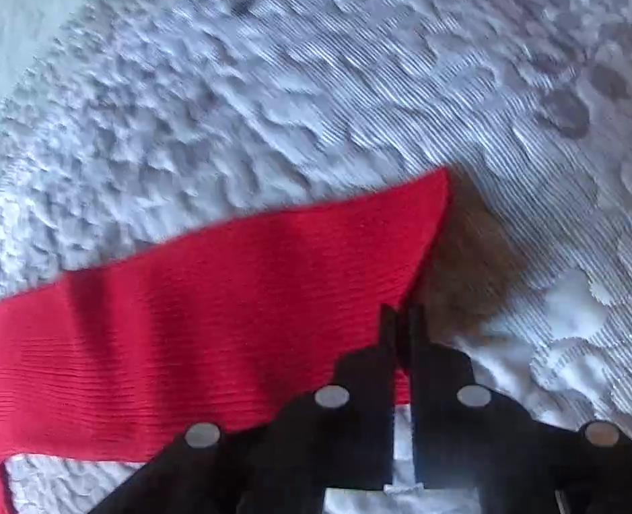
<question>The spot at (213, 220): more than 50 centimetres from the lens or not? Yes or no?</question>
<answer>no</answer>
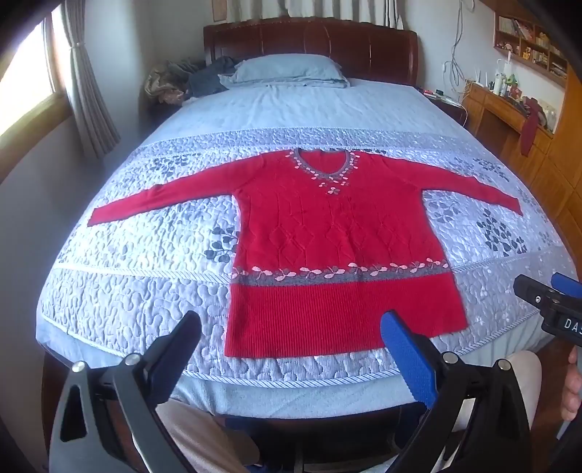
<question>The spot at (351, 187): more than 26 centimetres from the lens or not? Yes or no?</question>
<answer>yes</answer>
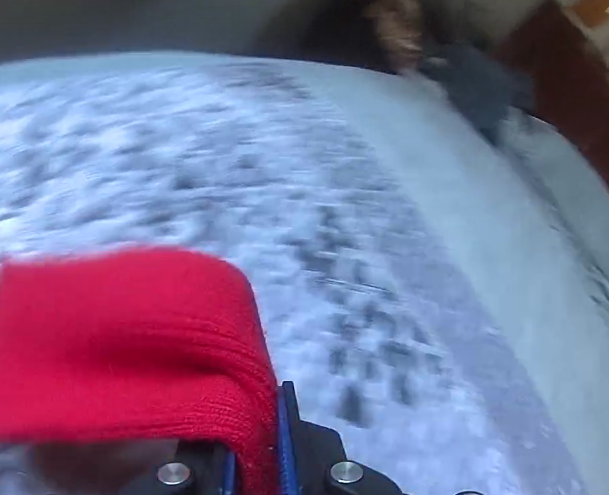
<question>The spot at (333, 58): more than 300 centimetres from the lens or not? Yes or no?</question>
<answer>no</answer>
